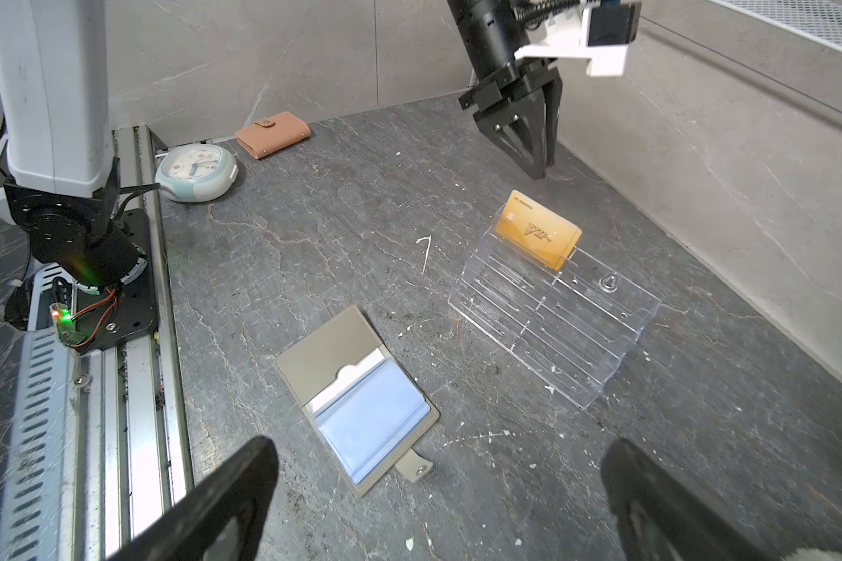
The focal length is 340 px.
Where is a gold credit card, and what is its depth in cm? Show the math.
Location: (538, 229)
Endpoints: (502, 210), (571, 251)
Span in pixels = √((571 - 502)² + (251 - 210)²) = 80 px
Real span ≈ 9.4 cm
Depth = focal length · real span / span in pixels = 340 · 9.4 / 80 = 40.0 cm
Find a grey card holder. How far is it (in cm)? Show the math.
Location: (368, 411)
Endpoints: (317, 328), (414, 482)
Span in pixels = √((414 - 317)² + (482 - 328)²) = 182 px
Real span ≈ 18.3 cm
Depth = focal length · real span / span in pixels = 340 · 18.3 / 182 = 34.2 cm
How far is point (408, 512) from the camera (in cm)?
31.0
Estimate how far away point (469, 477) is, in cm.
33.1
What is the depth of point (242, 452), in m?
0.085
